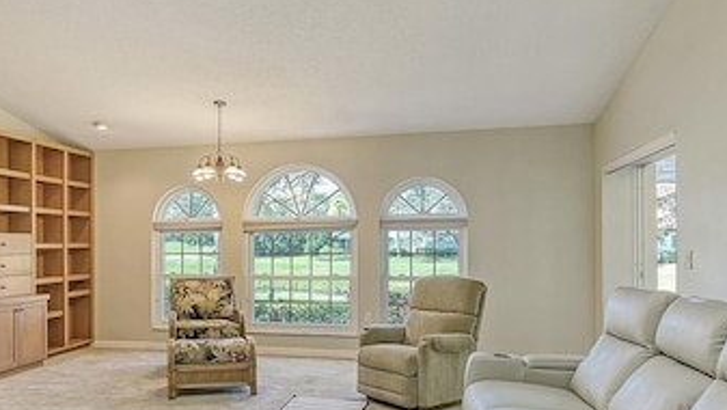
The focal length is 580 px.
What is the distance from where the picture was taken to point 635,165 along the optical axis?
5300 millimetres

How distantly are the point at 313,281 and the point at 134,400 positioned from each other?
2.63 metres

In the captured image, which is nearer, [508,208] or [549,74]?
[549,74]

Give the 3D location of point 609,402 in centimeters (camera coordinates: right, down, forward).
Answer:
(114, 94, 289)

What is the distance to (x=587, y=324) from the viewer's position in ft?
20.0

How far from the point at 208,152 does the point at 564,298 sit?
4.20 metres

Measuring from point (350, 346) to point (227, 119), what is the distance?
9.20 ft

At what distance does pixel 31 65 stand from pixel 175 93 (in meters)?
1.26

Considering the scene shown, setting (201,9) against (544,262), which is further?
(544,262)

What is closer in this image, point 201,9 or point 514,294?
point 201,9

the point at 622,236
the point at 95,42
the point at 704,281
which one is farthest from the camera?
the point at 622,236

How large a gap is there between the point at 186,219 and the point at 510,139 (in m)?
3.79

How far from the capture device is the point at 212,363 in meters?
4.61

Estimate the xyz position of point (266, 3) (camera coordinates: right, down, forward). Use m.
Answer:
(-0.69, -1.38, 4.03)

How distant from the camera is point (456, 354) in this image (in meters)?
4.53

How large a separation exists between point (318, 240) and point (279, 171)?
0.91m

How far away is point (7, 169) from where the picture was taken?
5.70 meters

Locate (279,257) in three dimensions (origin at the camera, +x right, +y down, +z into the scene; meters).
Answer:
(-1.02, 0.63, 6.72)

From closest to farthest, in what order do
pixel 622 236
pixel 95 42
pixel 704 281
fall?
pixel 704 281 → pixel 95 42 → pixel 622 236

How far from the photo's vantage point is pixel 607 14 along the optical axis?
431 cm

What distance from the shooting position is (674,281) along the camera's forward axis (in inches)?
187

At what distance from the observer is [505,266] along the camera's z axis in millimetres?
6253

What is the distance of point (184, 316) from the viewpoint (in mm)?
5273
